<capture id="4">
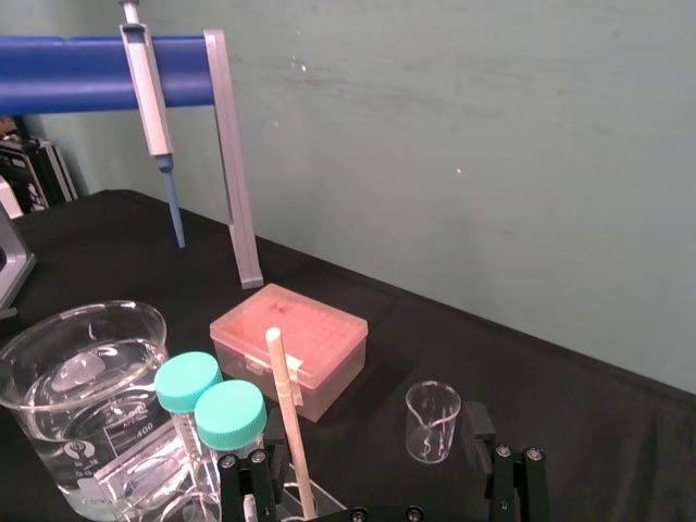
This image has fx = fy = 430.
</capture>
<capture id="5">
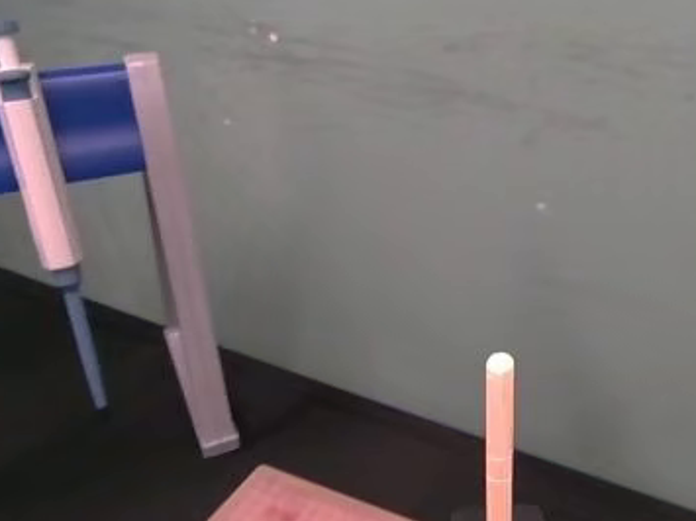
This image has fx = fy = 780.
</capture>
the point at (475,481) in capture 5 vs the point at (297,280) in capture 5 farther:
The point at (297,280) in capture 5.
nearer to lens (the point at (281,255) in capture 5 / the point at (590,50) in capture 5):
The point at (590,50) in capture 5.
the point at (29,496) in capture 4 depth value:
29.8 centimetres.
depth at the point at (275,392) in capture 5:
64.0 centimetres.
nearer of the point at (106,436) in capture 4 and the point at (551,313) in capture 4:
The point at (106,436) in capture 4.
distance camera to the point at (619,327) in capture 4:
66.8 centimetres.
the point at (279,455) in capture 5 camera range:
57.5 centimetres.
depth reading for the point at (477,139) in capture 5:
77.7 centimetres.
